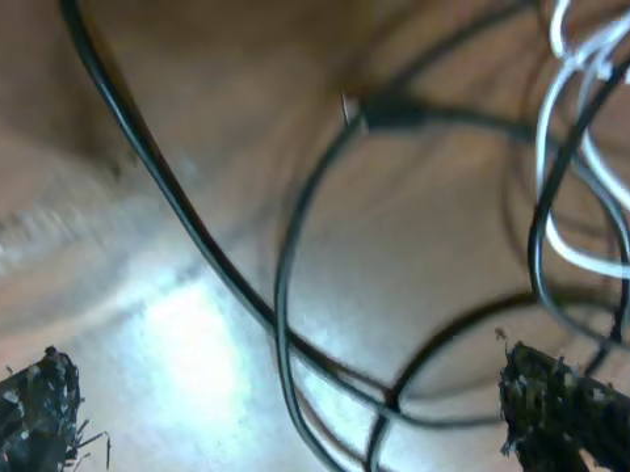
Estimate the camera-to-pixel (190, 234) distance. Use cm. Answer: 14.4
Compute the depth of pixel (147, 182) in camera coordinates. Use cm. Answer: 13.6
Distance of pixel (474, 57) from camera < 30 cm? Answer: yes
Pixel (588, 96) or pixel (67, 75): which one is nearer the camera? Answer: pixel (67, 75)
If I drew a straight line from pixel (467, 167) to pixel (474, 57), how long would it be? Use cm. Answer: 3.7
